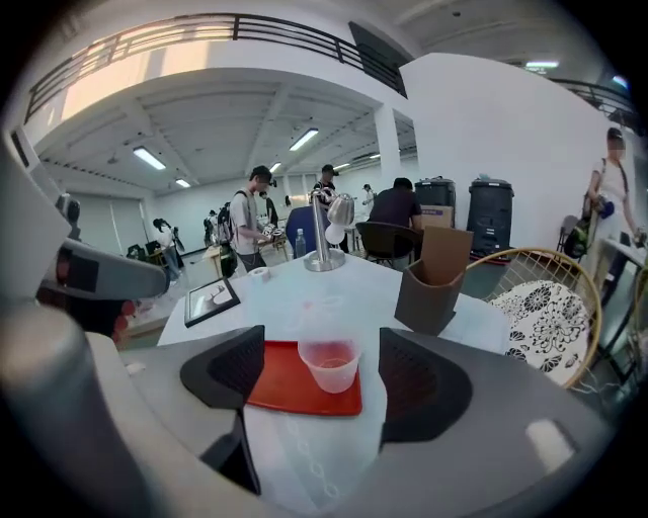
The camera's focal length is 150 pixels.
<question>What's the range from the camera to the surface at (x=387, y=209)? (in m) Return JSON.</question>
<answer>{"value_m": 1.20}</answer>
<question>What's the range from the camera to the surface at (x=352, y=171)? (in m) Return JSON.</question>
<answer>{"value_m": 4.92}</answer>
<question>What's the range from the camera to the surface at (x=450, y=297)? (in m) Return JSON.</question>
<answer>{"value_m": 0.17}</answer>
